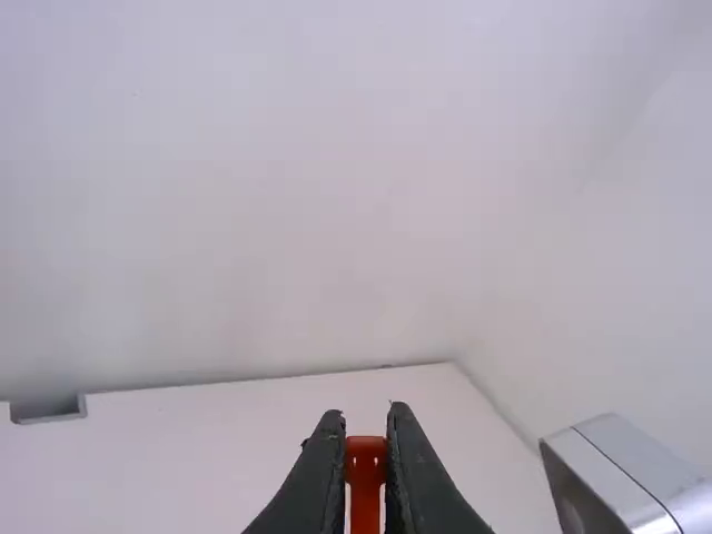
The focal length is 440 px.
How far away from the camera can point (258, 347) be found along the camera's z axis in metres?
0.626

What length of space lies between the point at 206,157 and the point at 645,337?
78.9 cm

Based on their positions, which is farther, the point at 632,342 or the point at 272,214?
the point at 632,342

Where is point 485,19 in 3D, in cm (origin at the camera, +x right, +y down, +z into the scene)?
(13.3, -28.0, 47.9)

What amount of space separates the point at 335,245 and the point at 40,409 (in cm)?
37.6

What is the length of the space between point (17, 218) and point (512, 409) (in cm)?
91.4

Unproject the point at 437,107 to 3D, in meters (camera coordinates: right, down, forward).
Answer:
(0.088, -0.200, 0.527)

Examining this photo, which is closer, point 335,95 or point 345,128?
point 335,95

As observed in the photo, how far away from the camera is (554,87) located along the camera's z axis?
2.040ft

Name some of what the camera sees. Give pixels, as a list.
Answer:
- red cable tie (366, 476)

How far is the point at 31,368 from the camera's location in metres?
0.451

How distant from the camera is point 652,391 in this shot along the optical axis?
0.765 meters

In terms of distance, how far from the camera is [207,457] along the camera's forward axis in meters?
0.504

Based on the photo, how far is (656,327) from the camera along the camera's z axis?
769 millimetres

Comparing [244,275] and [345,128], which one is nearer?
[345,128]

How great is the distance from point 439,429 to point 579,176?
1.790ft

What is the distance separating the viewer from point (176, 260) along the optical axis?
465mm

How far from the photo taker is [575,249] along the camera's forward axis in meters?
0.871
